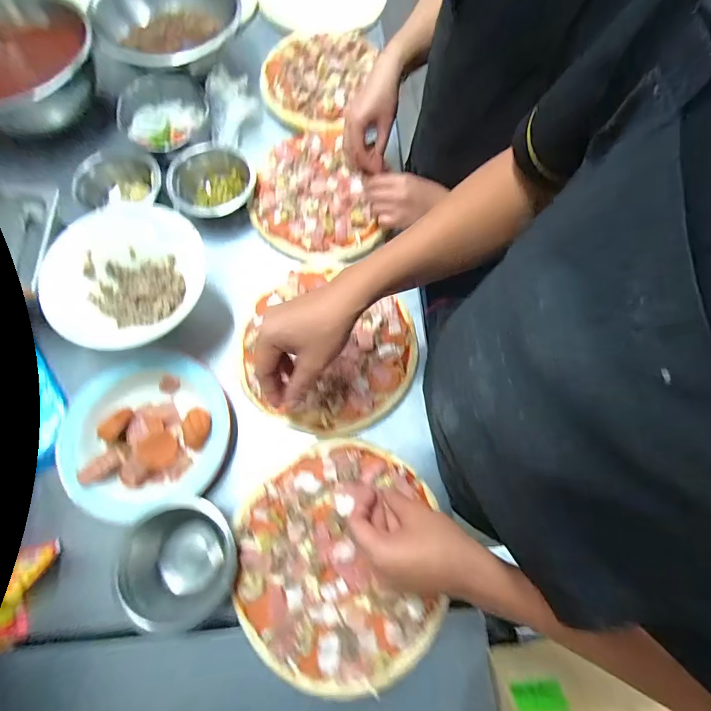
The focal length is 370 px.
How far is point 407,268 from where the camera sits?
36.2 cm

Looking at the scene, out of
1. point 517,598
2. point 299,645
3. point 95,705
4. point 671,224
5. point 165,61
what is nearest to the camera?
point 671,224

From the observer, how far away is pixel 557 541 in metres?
0.217

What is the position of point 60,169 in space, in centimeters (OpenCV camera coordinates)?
(-50.9, -32.0, 64.4)

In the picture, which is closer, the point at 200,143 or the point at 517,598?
the point at 517,598

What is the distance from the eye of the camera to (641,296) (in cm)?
16.9

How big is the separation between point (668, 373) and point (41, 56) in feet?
3.228

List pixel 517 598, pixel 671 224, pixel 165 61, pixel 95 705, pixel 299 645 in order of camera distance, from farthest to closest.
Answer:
pixel 165 61
pixel 95 705
pixel 299 645
pixel 517 598
pixel 671 224

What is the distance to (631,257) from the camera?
0.569 feet

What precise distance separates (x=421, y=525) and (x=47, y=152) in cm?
81.3

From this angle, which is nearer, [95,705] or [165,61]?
[95,705]

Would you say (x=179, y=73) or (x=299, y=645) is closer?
(x=299, y=645)

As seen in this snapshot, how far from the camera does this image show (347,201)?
22.94 inches

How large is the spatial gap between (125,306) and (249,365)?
18.5 cm

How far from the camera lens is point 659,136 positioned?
165 millimetres

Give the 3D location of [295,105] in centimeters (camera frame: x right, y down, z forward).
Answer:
(-10.5, -43.4, 64.7)

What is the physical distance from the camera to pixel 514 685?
38.1cm

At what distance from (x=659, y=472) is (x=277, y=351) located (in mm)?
297

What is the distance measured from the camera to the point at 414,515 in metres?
0.370

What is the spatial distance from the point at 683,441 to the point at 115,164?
0.760 m

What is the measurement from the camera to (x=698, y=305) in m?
0.152

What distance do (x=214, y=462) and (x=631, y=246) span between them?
477 mm

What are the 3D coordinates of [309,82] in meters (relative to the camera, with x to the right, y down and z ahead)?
(-0.082, -0.480, 0.657)
